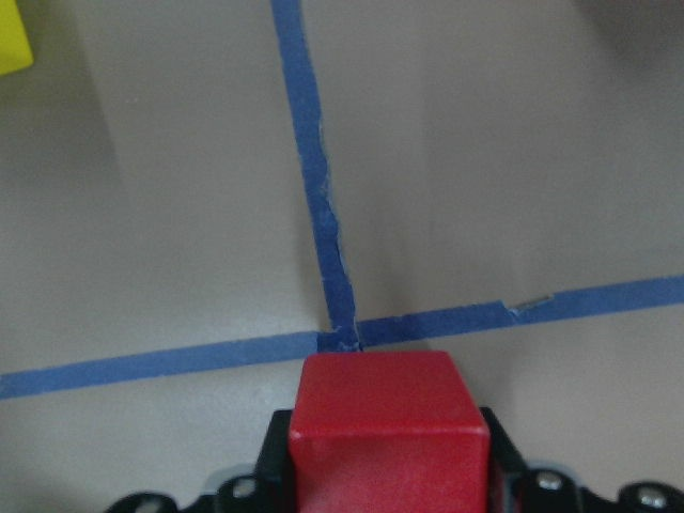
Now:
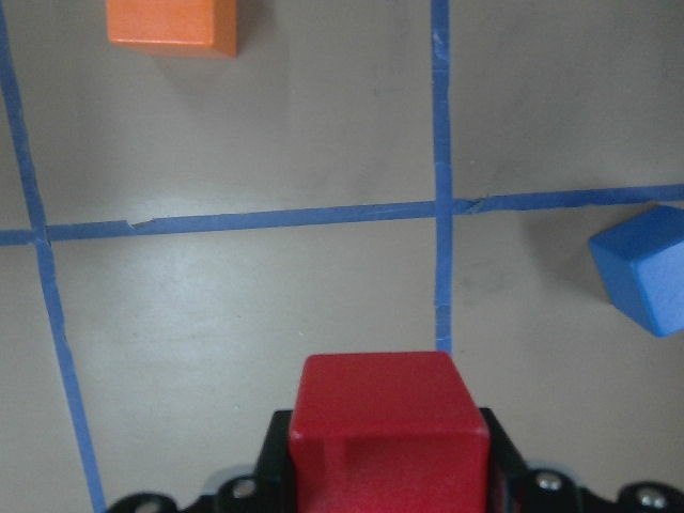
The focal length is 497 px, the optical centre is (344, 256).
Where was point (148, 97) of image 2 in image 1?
[558, 73]
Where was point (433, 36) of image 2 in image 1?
out of view
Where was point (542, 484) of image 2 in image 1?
on the gripper
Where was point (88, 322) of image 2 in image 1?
hidden
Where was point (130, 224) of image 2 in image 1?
[510, 307]
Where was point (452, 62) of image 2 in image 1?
out of view
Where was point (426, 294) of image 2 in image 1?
out of view
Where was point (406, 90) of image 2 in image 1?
out of view
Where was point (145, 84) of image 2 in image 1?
[555, 49]
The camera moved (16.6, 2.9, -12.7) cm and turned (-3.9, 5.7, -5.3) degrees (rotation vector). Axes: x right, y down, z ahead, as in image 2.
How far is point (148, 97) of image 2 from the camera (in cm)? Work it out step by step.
Match in image 1: (558, 73)
Lens distortion: small
Without the rotation = (558, 73) rotated by (3.9, -5.7, 5.3) degrees = (523, 60)
Parallax in x = 523 - 148 = 375 px
Pixels from centre = 523 - 344 = 179 px
Depth = (focal length * move right - pixels from centre * move ahead) / parallax = (497 * 16.6 - 179 * (-12.7)) / 375 = (8250.2 - (-2273.3)) / 375 = 10523.5 / 375 = 28.1 cm
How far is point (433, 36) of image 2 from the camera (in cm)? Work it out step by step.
Match in image 1: out of view, so can't triangulate
Estimated depth ≈ 27.0 cm
